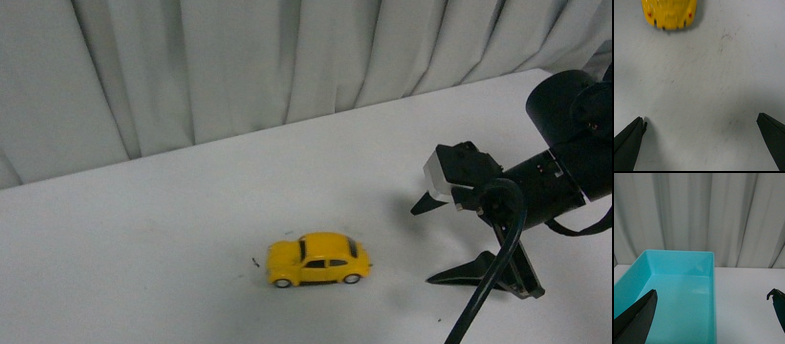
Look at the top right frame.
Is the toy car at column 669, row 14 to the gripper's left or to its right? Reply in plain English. Aligning the TCP with the toy car at column 669, row 14 requires a shift to the left.
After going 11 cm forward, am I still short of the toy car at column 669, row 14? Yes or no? no
